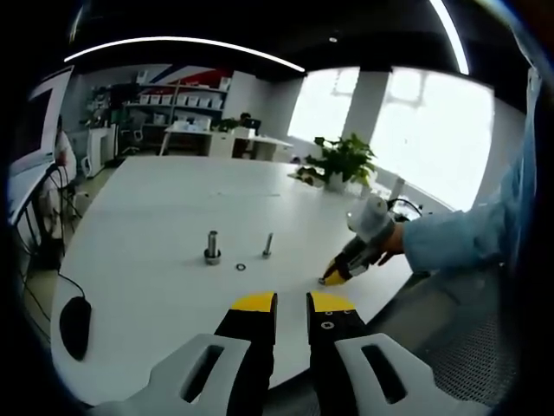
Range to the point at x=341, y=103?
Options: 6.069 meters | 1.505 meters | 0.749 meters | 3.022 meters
3.022 meters
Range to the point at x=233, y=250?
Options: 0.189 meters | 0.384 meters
0.384 meters
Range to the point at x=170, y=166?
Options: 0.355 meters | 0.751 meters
0.751 meters
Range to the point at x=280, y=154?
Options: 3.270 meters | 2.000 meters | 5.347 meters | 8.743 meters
3.270 meters
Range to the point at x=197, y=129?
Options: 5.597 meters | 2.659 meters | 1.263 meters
2.659 meters
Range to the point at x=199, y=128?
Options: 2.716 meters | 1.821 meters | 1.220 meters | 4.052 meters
2.716 meters
